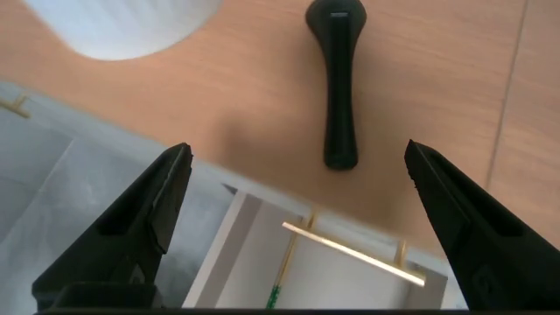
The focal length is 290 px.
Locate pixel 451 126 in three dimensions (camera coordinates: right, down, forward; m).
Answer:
(0.131, -0.023, 0.215)

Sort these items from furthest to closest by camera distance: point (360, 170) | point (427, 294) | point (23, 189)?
point (23, 189) > point (427, 294) > point (360, 170)

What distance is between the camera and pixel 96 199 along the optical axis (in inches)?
41.03

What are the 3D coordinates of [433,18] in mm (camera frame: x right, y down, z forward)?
(137, -123, 252)

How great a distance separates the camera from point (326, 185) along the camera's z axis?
0.682ft

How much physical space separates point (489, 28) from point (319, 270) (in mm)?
491

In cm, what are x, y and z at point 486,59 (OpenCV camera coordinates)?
(17.1, -8.0, 23.5)

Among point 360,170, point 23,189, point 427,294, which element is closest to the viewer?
point 360,170

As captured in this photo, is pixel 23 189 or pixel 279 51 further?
pixel 23 189

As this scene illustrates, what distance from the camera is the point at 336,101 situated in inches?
8.26

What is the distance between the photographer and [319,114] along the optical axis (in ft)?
0.733

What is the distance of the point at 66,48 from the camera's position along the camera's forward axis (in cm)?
26.1

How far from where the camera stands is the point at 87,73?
0.249 meters

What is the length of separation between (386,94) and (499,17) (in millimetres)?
132

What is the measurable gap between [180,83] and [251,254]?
437mm

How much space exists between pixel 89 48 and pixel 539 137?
360 mm

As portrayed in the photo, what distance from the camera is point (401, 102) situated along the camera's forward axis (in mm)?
224

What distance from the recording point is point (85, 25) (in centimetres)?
20.7

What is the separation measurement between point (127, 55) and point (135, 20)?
0.041 meters

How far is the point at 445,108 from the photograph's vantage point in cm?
22.1

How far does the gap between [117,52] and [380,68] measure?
21.6cm

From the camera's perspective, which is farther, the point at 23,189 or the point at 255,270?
the point at 23,189

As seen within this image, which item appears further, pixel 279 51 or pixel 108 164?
pixel 108 164
